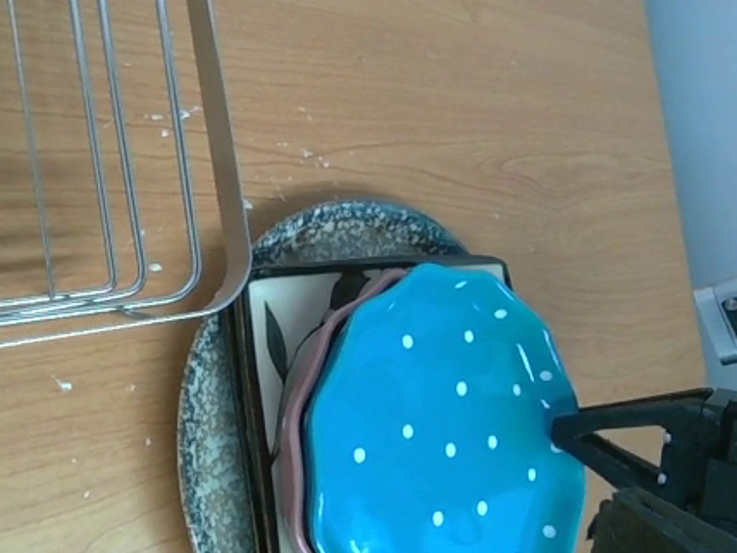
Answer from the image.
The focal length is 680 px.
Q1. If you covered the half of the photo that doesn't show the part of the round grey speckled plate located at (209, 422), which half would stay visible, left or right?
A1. left

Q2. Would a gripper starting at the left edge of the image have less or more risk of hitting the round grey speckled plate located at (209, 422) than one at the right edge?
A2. more

